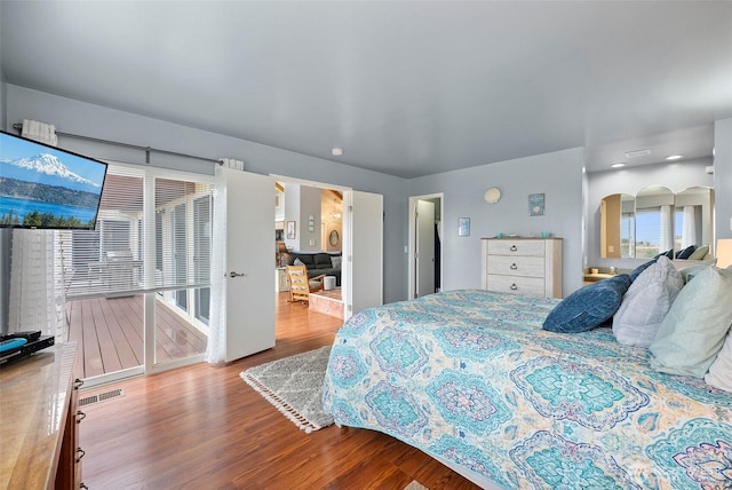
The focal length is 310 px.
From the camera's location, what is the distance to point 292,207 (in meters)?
9.04

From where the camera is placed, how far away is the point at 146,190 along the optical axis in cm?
298

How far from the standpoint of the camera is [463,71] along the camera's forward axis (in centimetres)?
214

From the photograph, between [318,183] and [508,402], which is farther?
[318,183]

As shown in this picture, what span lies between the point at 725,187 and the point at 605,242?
1.79m

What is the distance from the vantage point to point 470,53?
6.33 ft

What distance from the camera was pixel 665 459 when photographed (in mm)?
1035

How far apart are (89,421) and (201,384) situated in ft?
2.56

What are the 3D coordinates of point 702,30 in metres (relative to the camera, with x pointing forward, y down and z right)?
(1.71, -1.17, 1.84)

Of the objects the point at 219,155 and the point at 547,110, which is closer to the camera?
the point at 547,110

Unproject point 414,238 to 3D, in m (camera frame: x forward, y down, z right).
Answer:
(5.80, -0.12, 0.90)

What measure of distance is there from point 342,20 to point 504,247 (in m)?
3.31

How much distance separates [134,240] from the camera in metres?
2.90

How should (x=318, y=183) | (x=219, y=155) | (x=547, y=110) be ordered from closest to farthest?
(x=547, y=110)
(x=219, y=155)
(x=318, y=183)

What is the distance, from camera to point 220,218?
3271mm

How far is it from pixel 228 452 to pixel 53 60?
274 centimetres

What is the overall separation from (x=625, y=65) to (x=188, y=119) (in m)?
3.56

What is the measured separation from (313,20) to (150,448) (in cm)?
269

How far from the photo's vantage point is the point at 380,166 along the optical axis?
490 centimetres

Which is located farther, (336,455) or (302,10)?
(336,455)

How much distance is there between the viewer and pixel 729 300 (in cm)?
112

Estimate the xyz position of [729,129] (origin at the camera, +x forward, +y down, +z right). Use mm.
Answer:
(2848, -1048, 3310)

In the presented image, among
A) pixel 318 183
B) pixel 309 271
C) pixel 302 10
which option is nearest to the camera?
pixel 302 10
